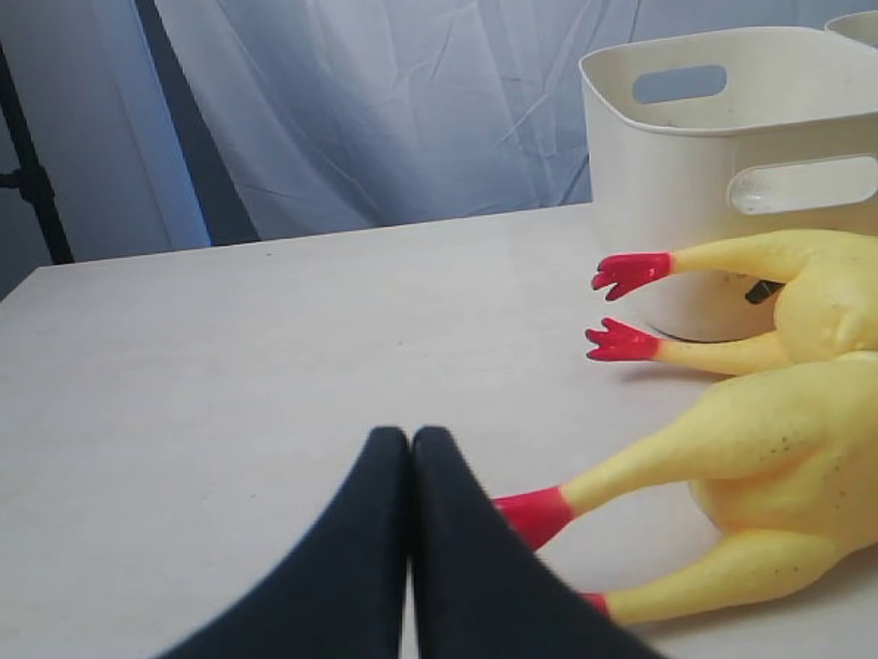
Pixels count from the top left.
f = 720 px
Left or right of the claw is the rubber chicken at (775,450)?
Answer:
right
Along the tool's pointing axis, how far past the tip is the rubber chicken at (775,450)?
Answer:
13.7 centimetres
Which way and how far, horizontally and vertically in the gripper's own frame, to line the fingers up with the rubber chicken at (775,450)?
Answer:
13.9 centimetres to the right; 8.4 centimetres down
